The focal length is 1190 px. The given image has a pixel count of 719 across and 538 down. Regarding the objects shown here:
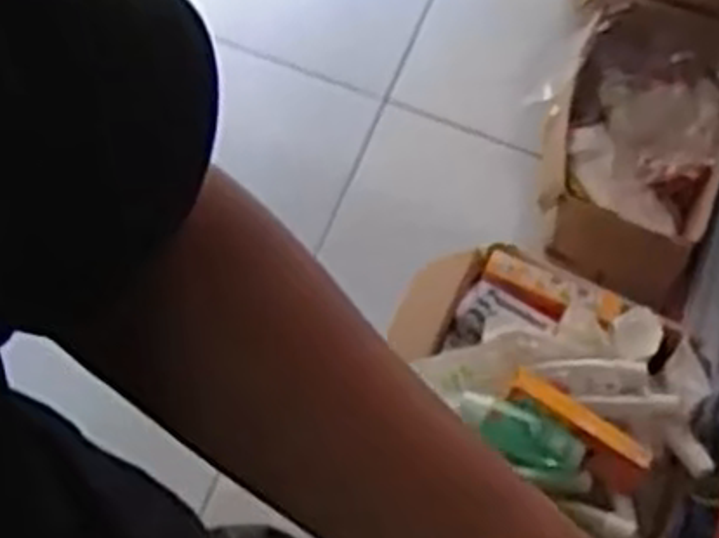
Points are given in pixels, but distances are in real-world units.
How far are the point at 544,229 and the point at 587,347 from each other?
1.306 ft

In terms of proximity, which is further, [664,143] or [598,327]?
[664,143]

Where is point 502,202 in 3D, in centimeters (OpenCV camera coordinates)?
(21.8, -10.2, 182.7)

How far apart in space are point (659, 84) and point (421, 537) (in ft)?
4.663

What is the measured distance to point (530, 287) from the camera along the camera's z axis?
137.2cm

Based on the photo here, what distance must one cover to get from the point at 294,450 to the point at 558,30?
1.484 meters

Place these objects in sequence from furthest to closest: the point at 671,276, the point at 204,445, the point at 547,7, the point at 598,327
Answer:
the point at 547,7, the point at 671,276, the point at 598,327, the point at 204,445

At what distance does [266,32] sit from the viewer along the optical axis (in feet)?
6.313

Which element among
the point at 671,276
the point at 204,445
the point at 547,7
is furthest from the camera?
the point at 547,7

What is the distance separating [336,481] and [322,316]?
6.7cm

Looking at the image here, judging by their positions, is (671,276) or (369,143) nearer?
(671,276)

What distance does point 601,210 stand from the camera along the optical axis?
1.642 m

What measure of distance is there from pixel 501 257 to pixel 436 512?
0.958m

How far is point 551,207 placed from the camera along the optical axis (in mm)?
1664

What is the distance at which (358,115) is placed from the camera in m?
1.888

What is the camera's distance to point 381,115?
1.879 metres

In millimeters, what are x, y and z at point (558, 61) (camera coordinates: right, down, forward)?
(300, -314, 1810)

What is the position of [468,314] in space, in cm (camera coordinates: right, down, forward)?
(12.1, 5.1, 135.0)

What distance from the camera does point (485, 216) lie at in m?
1.837

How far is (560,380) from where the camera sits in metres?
1.289

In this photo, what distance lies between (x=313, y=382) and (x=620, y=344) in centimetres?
91.2

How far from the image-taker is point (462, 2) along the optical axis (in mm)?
1927

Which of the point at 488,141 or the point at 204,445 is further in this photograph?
the point at 488,141
